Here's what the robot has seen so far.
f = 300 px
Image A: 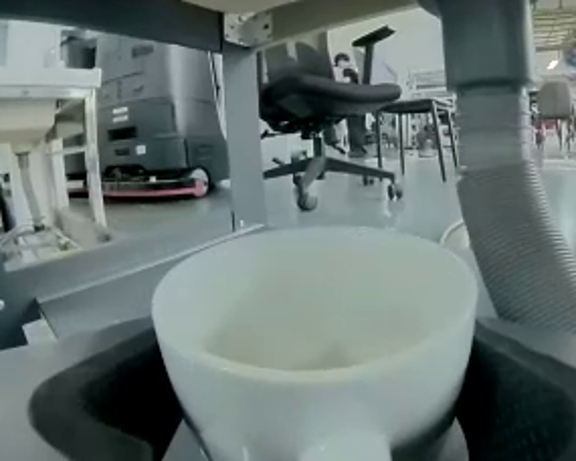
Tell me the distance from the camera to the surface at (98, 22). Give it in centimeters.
about 22.6 centimetres
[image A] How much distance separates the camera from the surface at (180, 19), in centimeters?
about 29.0 centimetres
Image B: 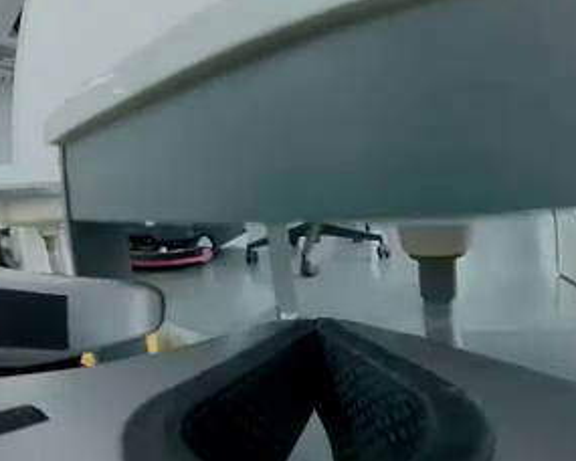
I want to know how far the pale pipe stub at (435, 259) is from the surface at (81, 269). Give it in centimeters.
about 35.3 centimetres
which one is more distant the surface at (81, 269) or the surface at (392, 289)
the surface at (392, 289)
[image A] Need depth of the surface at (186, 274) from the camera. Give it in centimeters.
about 10.4 centimetres
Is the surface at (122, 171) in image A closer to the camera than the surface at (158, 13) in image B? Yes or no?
yes
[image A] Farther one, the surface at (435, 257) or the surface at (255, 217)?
the surface at (255, 217)
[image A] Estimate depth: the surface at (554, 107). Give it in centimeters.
about 257.5 centimetres
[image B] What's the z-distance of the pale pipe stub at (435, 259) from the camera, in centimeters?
about 26.9 centimetres
